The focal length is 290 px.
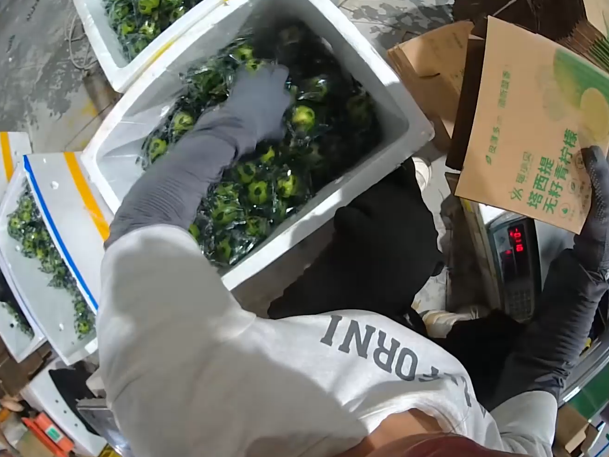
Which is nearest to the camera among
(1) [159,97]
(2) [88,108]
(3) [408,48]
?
(1) [159,97]

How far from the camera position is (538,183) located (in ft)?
0.687

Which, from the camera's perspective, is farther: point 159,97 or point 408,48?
point 408,48

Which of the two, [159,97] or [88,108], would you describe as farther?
[88,108]

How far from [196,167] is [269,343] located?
0.677 ft

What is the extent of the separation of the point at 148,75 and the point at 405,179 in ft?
1.396

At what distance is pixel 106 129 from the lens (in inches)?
14.78

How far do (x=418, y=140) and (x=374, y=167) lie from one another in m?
0.079

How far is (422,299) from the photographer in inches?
29.11

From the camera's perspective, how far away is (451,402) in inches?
6.81

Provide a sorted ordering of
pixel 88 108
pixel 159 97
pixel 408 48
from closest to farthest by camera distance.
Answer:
pixel 159 97
pixel 408 48
pixel 88 108

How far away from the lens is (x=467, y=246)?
0.691 m

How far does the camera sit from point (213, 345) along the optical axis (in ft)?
0.519

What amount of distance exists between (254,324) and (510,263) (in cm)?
62.0

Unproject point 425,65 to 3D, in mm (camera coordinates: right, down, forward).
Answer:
(252, -337, 486)

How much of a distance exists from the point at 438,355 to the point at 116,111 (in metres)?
0.568

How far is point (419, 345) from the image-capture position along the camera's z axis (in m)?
0.261

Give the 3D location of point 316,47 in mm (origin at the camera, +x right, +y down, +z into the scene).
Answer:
(21, -324, 440)

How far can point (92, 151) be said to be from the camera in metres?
0.388

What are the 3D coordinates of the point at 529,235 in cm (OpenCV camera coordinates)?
(50.5, 2.2, 49.6)

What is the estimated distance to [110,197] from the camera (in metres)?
0.420

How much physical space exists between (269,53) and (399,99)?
10.55 inches
